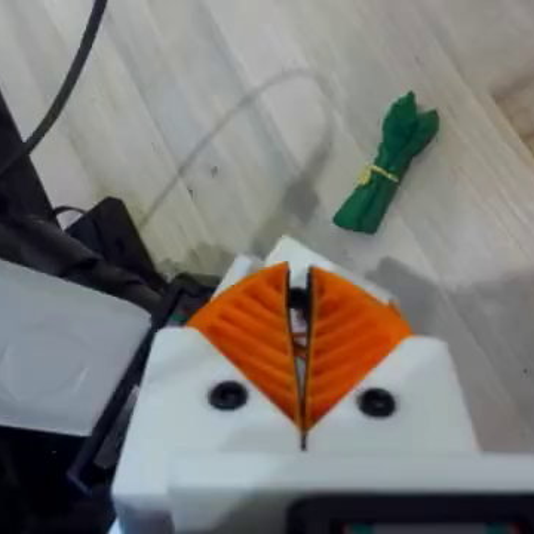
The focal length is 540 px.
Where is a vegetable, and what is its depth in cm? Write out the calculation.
Position in the image: (390, 163)
Opposite edges: (345, 229), (419, 109)
Span in the image = sqrt((419 - 345)**2 + (229 - 109)**2) = 141 px
Actual span ~ 9.2 cm
Distance from the camera = focal length * actual span / span in the image = 540 * 9.2 / 141 = 35.2 cm
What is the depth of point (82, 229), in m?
0.47
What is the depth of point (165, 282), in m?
0.45
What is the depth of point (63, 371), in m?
0.20
